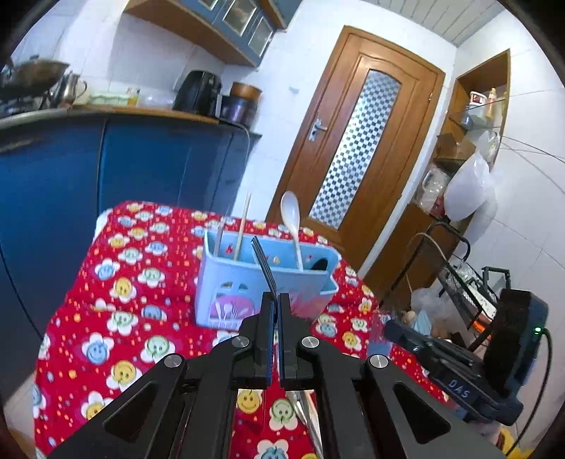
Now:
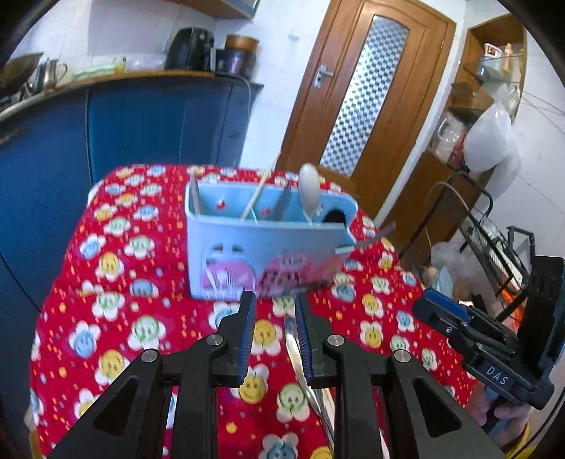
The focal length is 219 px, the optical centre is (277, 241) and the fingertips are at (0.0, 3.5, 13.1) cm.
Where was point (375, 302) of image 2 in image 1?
[354, 338]
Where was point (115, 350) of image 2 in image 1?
[128, 361]
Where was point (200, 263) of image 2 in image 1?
[210, 296]
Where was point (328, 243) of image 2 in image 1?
[314, 286]
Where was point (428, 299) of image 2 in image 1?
[396, 323]
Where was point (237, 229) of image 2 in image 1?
[245, 271]
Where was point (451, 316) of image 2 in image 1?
[418, 338]
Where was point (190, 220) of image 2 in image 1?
[209, 259]
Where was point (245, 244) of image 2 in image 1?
[250, 284]
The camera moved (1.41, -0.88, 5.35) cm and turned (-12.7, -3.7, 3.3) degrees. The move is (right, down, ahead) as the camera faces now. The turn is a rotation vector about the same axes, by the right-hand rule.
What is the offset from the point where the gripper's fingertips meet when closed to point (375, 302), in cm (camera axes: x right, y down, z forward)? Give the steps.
In image 1: (354, 338)
Lens distortion: too large to triangulate
Depth ≈ 28.1 cm
Right of the camera ≈ 13.9 cm
Down from the camera ≈ 8.6 cm
Offset = (right, down, depth) − fingertips = (13.9, 8.6, 28.1) − (0.0, 3.5, 13.1) = (13.9, 5.1, 15.0) cm
Would the fingertips close on that exact spot? no
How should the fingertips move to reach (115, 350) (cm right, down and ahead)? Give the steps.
In image 1: (128, 361)
Lens distortion: too large to triangulate
Depth ≈ 14.5 cm
Right of the camera ≈ -15.4 cm
Down from the camera ≈ 10.3 cm
Offset = (right, down, depth) − fingertips = (-15.4, 10.3, 14.5) − (0.0, 3.5, 13.1) = (-15.4, 6.8, 1.4) cm
Would the fingertips close on that exact spot? no
